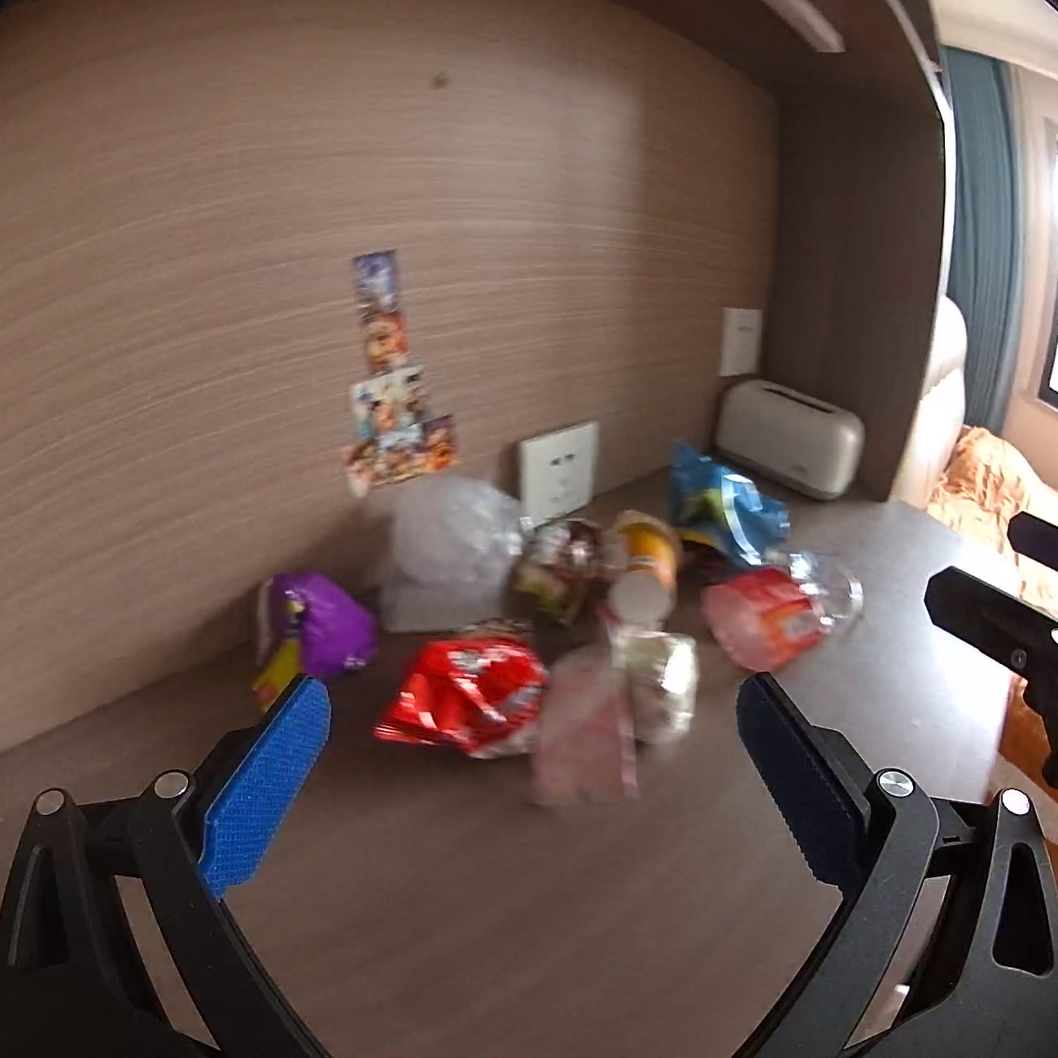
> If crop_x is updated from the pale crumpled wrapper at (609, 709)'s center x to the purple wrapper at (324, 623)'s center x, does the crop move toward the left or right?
left
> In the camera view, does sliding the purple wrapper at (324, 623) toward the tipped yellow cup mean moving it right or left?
right
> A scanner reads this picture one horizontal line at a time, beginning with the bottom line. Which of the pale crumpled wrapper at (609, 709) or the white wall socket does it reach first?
the pale crumpled wrapper
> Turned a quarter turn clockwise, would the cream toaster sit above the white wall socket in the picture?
no
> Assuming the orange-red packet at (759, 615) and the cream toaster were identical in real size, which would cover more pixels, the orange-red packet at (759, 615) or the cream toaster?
the orange-red packet
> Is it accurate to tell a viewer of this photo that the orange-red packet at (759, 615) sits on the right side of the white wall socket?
yes
